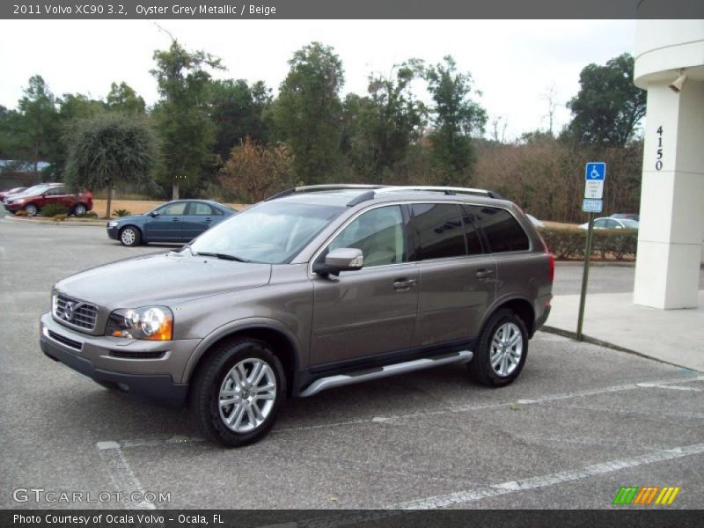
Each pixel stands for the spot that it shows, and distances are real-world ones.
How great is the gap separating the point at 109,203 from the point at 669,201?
27.1 metres

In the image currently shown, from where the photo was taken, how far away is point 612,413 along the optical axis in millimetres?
6012

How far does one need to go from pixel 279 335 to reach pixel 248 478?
1074 mm

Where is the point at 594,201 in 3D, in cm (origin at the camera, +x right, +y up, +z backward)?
(320, 83, -878)

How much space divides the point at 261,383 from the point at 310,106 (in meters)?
43.9

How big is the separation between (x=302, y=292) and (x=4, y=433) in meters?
2.36

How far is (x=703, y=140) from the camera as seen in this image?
11.2m

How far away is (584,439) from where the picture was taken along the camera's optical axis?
207 inches

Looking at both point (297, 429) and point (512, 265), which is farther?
point (512, 265)

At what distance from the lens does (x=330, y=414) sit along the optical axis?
5.58 metres

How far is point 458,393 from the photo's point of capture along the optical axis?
634 cm

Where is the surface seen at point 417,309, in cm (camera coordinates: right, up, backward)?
(56, -39, -573)

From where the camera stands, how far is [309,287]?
504 cm

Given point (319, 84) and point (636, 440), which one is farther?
point (319, 84)

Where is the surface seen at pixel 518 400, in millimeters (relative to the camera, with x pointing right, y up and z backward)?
(1563, -1283, -6238)

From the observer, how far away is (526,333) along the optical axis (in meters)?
6.89

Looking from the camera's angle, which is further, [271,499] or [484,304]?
[484,304]

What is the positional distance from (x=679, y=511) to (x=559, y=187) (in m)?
39.7

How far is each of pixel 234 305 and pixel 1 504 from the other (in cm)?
181

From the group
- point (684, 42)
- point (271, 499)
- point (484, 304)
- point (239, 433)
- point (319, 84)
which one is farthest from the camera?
point (319, 84)

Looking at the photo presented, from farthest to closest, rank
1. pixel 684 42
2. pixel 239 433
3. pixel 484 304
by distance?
pixel 684 42 > pixel 484 304 > pixel 239 433

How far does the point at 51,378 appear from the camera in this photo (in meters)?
6.15

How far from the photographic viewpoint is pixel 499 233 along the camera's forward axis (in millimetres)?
6727
